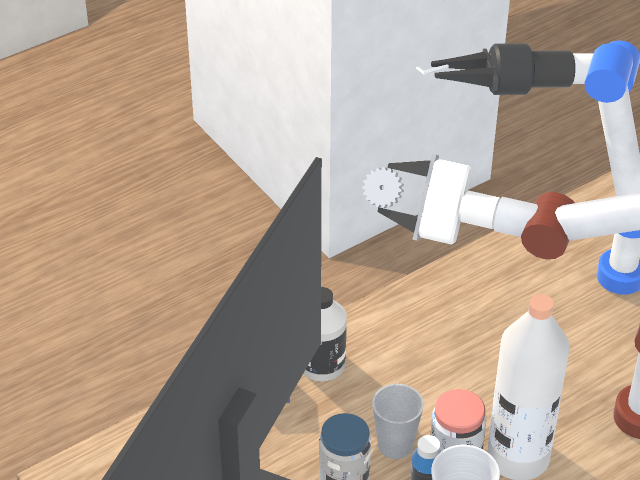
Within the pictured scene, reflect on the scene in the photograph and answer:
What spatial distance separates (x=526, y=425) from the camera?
203.5 centimetres

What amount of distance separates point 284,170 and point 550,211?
58.25 inches

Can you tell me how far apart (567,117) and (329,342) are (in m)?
1.74

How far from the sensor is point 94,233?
3472mm

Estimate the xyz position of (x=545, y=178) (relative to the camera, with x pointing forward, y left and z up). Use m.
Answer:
(3.607, -0.528, 0.144)

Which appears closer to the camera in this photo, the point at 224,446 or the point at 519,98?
the point at 224,446

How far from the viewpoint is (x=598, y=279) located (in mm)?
2382

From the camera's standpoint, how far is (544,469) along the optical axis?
2.12m

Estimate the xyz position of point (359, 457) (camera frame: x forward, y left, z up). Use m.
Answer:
(2.036, -0.052, -0.287)

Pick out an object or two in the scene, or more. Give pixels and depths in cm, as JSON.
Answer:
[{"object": "gear", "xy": [389, 187], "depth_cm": 207.0}]

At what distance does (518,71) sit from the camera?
2204 mm

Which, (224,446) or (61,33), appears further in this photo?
(61,33)

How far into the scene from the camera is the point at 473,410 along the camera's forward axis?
207.3 cm

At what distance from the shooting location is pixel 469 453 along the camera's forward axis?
2.04 metres

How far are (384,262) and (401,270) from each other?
44 millimetres

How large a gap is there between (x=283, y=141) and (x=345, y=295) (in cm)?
36.2

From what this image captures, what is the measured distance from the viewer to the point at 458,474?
2069mm

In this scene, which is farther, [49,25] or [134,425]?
[49,25]
